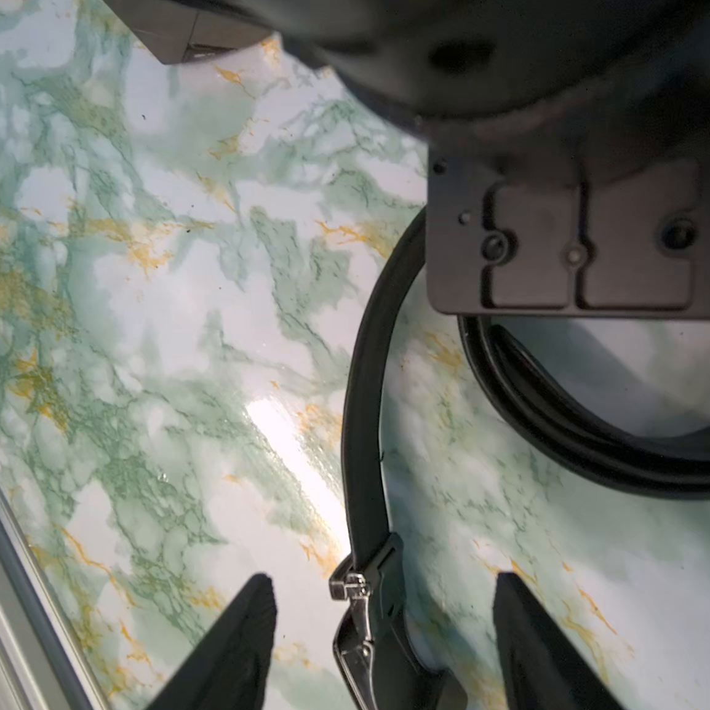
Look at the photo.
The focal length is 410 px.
Project the fingertip-to-loosely wound black belt at 686,461 vector onto the approach axis: how long is it (millimeters)? Roughly is fine. Number only. 37
In the gripper's camera frame: up or down to point at the metal buckle at 358,639? down
Should the TCP slide left or right to align with the loosely wound black belt at 686,461? right
Could you estimate how far the metal buckle at 358,639 is from the camera (millimeters)? Roughly is fine. Number only. 148
